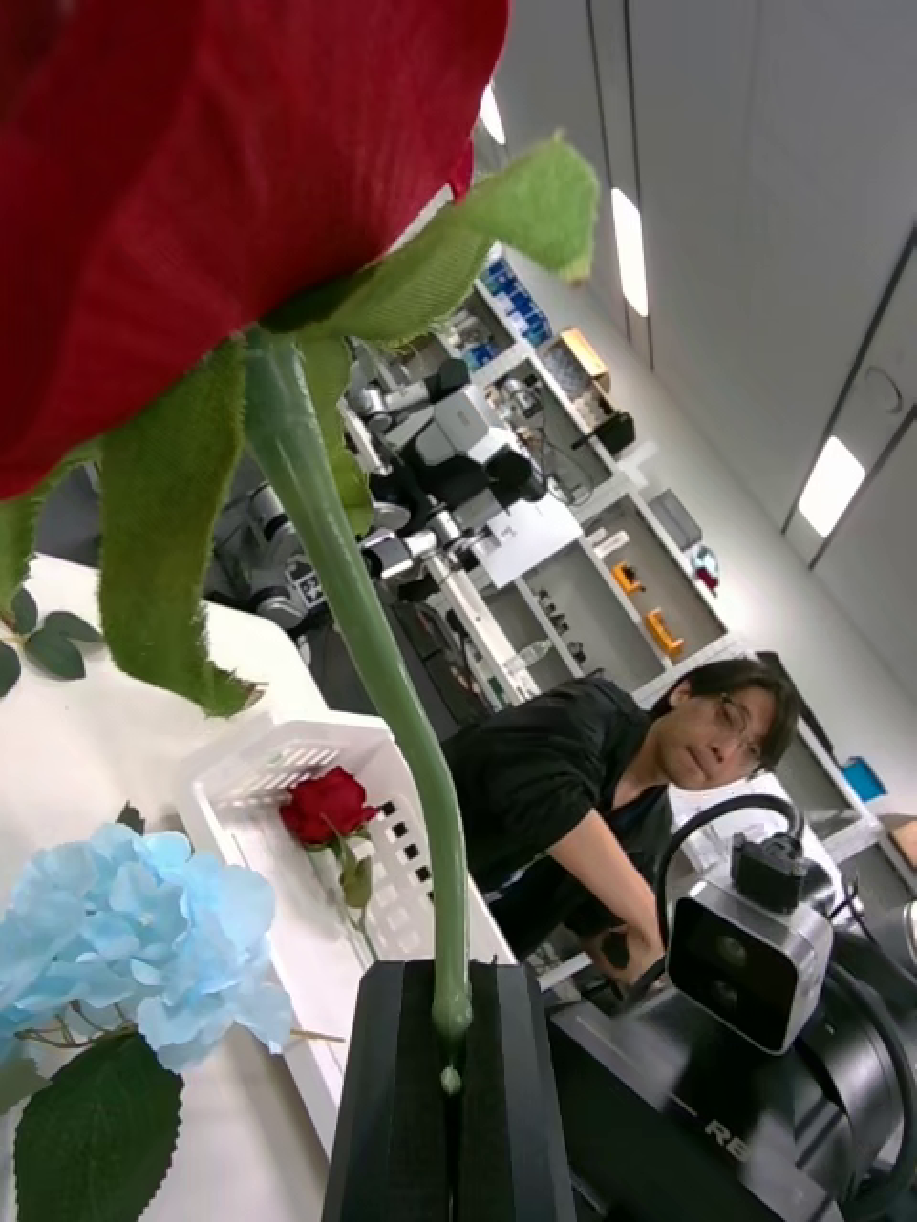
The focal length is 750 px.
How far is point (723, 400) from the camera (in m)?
5.182
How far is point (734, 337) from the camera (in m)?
4.459
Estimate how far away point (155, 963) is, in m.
0.335
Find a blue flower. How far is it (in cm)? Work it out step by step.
Location: (163, 940)
Endpoints: (146, 837), (146, 1037)
Span in pixels = 1037 - 837 = 200 px
Real span ≈ 9.3 cm
Depth = focal length × real span / span in pixels = 750 × 9.3 / 200 = 34.9 cm
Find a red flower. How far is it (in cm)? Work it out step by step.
Location: (335, 804)
Endpoints: (287, 827), (364, 788)
Span in pixels = √((364 - 287)² + (827 - 788)²) = 86 px
Real span ≈ 8.4 cm
Depth = focal length × real span / span in pixels = 750 × 8.4 / 86 = 73.3 cm
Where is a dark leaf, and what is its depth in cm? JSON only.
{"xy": [48, 652], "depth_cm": 55.3}
